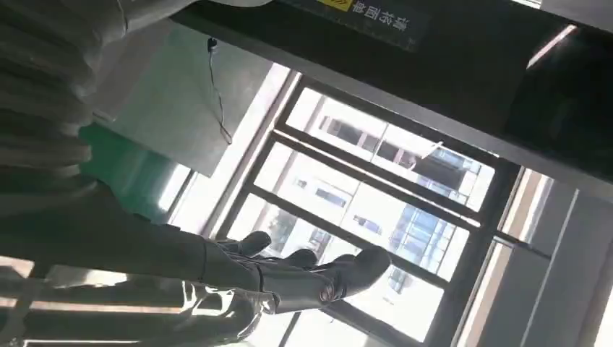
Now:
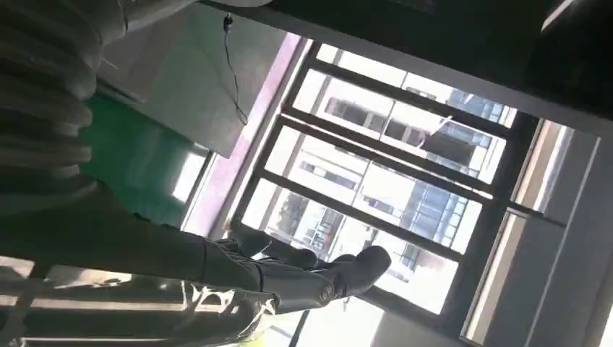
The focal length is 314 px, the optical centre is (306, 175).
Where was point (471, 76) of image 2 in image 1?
[452, 120]
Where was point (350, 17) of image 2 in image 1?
[332, 52]
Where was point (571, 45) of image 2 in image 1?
[552, 96]
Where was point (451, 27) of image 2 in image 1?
[433, 69]
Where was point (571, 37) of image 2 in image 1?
[552, 87]
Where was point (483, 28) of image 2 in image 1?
[466, 72]
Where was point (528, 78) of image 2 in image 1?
[510, 126]
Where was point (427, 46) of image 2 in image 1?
[408, 87]
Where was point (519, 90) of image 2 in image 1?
[500, 137]
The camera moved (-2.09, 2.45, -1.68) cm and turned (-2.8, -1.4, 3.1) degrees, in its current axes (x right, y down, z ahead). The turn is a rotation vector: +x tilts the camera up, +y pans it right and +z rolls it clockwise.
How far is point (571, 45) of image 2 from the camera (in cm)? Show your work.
In image 1: (552, 96)
Lens distortion: small
Corrected for the turn = (552, 96) rotated by (2.8, 1.4, -3.1) degrees = (563, 64)
Shift in y = 64 - 45 = 19 px
Pixels from centre = 64 - 175 = -111 px
Depth = (focal length * move down - pixels from centre * move ahead) / shift = (314 * 2.45 - (-111) * (-1.68)) / 19 = (769.3 - 186.48) / 19 = 582.82 / 19 = 30.7 cm
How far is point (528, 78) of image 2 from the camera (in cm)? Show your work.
In image 1: (510, 126)
Lens distortion: small
Corrected for the turn = (510, 126) rotated by (2.8, 1.4, -3.1) degrees = (520, 98)
Shift in y = 98 - 78 = 20 px
Pixels from centre = 98 - 175 = -77 px
Depth = (focal length * move down - pixels from centre * move ahead) / shift = (314 * 2.45 - (-77) * (-1.68)) / 20 = (769.3 - 129.36) / 20 = 639.94 / 20 = 32.0 cm
